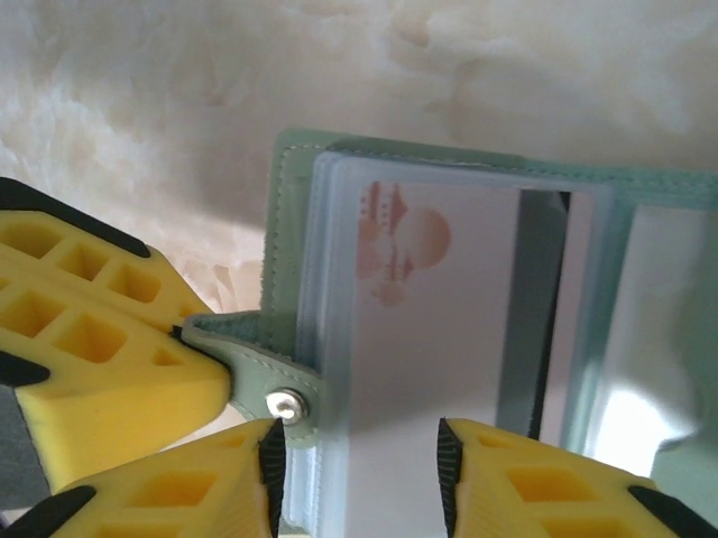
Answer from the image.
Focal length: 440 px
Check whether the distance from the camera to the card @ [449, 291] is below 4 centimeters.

No.

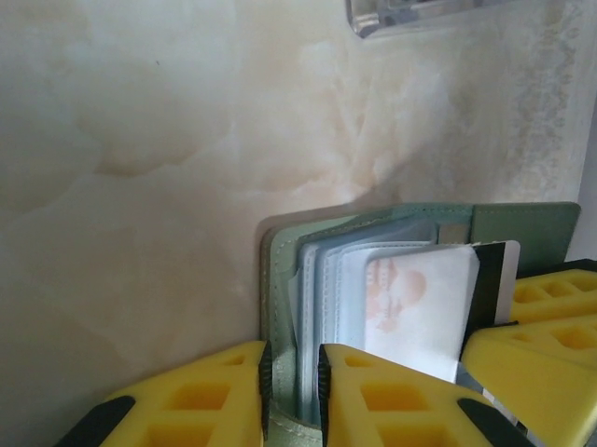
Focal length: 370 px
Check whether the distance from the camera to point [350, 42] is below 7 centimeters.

No.

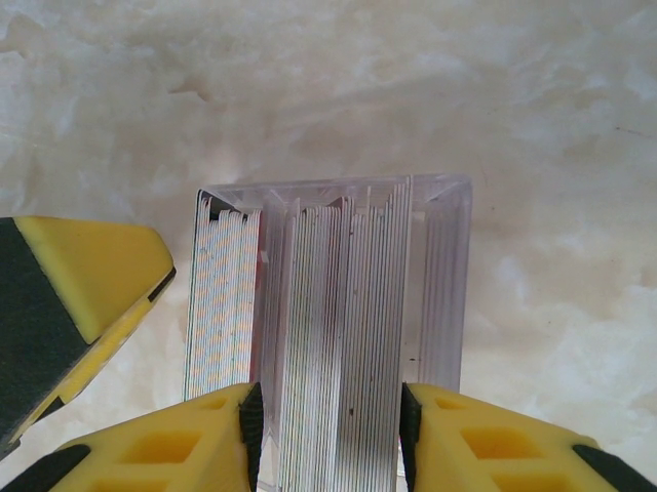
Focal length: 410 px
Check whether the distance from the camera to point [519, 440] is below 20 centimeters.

Yes.

